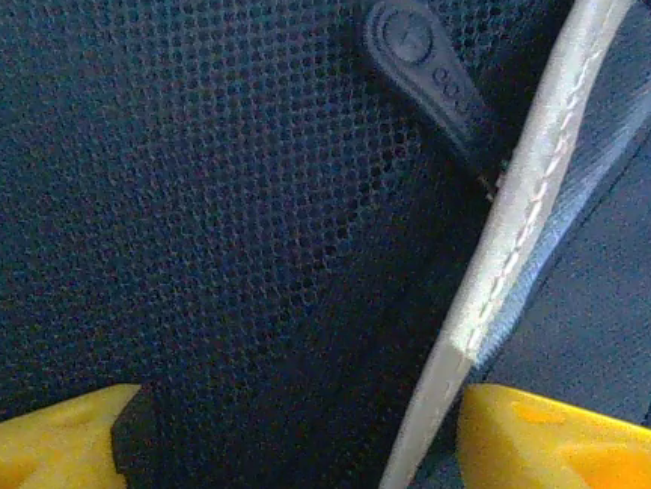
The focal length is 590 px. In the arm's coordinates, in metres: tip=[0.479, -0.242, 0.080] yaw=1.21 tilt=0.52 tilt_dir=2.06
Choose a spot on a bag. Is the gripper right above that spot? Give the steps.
Bag: at (122, 154)
Spot straight below the gripper: (296, 405)
Offset right in the picture ≈ -0.026 m
Offset up in the picture ≈ 0.041 m
Picture right, in the arm's axes = (cos(yaw), sin(yaw)) = (cos(1.21), sin(1.21)) = (0.353, 0.936)
Picture up, in the arm's axes = (-sin(yaw), cos(yaw)) = (-0.936, 0.353)
Move = offset right × picture right + offset up × picture up = -0.026 × (0.353, 0.936) + 0.041 × (-0.936, 0.353) = (-0.048, -0.010) m
New position = tip + move = (0.479, -0.242) + (-0.048, -0.010) = (0.431, -0.252) m
Distance to move = √((-0.048)² + (-0.010)²) = 0.049 m
Lined up (within 0.02 m)? 0.049 ≥ 0.02, so no
